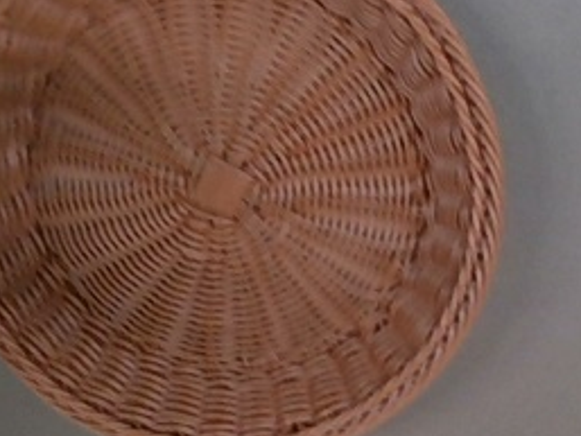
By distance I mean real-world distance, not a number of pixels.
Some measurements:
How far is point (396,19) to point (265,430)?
23.2 cm
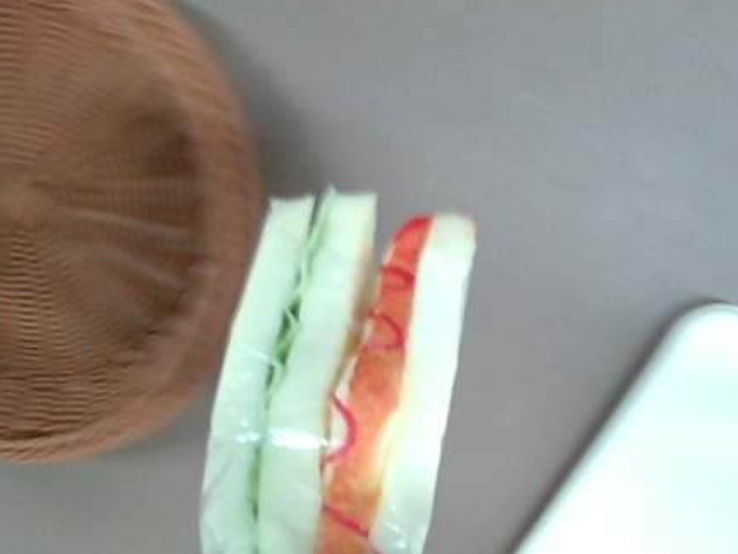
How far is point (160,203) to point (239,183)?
6.7 cm
